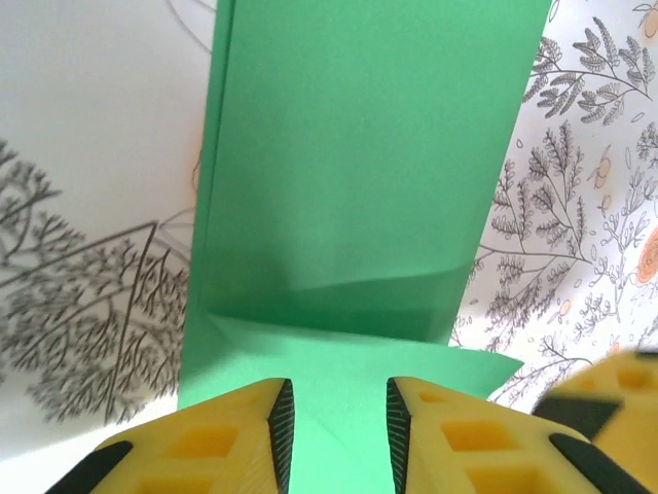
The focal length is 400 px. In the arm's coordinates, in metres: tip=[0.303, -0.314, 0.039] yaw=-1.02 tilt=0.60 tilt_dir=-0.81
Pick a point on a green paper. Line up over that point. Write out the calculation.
Green paper: at (362, 115)
Spot straight below the gripper: (293, 349)
Gap right in the picture ≈ 0.023 m
Gap up in the picture ≈ 0.061 m
Picture right, in the arm's axes = (cos(yaw), sin(yaw)) = (cos(-1.02), sin(-1.02)) = (0.523, -0.852)
Picture up, in the arm's axes = (-sin(yaw), cos(yaw)) = (0.852, 0.523)
Move = gap right * picture right + gap up * picture up = 0.023 * (0.523, -0.852) + 0.061 * (0.852, 0.523) = (0.064, 0.012) m
Target = tip + move = (0.303, -0.314) + (0.064, 0.012) = (0.367, -0.302) m
Distance to move = sqrt(0.064^2 + 0.012^2) = 0.065 m
Already lined up (within 0.02 m)? 0.065 >= 0.02, so no
